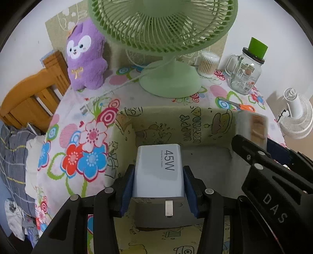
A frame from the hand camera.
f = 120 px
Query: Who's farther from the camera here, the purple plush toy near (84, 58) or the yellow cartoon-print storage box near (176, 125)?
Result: the purple plush toy
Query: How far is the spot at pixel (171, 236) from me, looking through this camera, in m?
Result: about 0.103 m
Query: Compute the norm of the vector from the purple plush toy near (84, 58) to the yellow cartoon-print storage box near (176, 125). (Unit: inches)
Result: about 11.5 in
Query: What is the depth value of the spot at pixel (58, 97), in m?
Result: about 0.407 m
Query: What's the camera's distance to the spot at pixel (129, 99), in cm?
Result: about 27.2 cm
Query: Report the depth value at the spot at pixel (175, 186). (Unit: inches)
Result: about 3.7 in
